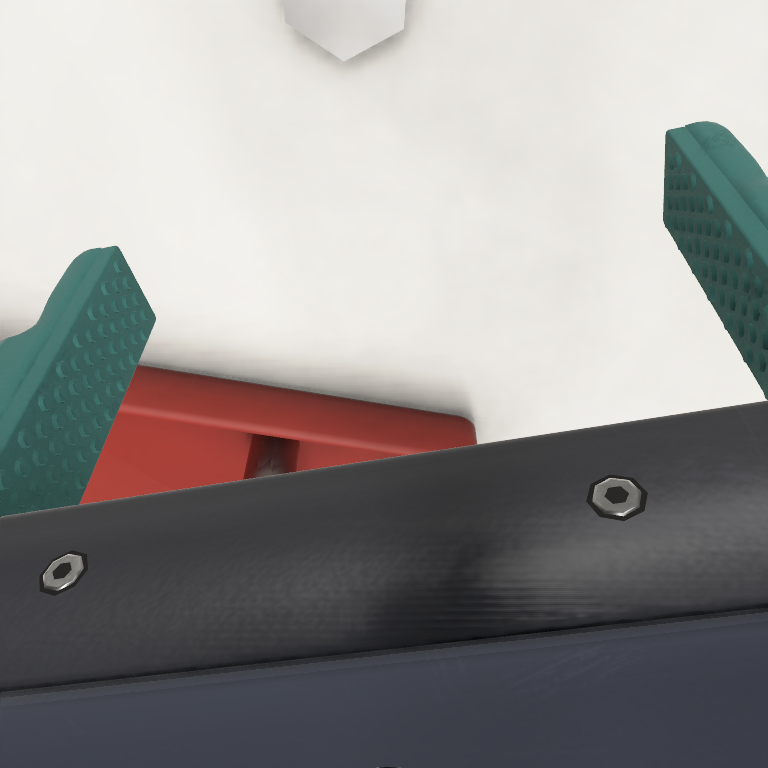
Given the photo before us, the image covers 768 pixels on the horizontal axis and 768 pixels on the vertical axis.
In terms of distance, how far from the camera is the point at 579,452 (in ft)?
0.21

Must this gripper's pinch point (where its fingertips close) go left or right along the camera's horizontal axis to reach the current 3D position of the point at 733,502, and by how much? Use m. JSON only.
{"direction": "right", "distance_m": 0.027}

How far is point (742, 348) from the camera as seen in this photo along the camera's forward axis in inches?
4.37

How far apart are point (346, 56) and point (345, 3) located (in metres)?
0.02

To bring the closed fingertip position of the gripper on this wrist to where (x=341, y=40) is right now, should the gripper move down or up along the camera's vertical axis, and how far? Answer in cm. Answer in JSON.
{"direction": "up", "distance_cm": 9.5}

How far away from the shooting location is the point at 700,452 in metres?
0.06

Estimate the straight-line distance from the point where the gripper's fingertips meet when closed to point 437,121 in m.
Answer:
0.17

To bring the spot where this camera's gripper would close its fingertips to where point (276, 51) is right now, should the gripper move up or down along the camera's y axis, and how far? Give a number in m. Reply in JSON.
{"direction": "up", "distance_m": 0.098}

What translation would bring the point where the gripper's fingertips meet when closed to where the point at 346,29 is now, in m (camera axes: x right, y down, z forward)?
(-0.014, -0.098, 0.113)

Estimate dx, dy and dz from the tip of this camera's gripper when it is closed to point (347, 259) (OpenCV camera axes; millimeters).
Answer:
(-18, -27, 191)

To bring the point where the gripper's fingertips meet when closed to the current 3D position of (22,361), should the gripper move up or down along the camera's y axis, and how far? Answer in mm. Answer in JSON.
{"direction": "down", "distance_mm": 28}

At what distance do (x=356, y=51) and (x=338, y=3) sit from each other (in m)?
0.02

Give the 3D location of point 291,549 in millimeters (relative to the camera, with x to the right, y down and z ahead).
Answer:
(-8, 15, 63)

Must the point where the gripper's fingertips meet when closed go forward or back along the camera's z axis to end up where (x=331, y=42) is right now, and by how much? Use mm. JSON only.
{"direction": "forward", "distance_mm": 116}

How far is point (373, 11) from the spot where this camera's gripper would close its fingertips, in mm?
150

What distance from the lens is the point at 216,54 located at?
0.919 ft

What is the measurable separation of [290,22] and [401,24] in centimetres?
4.0

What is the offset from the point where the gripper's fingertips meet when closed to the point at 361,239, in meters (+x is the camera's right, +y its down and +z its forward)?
(-0.011, -0.036, 0.184)

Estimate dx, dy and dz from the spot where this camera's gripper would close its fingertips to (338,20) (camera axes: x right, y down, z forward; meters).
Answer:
(-0.017, -0.100, 0.111)

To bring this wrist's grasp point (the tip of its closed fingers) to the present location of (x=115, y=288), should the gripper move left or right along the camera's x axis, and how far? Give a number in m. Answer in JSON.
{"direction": "left", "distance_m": 0.055}
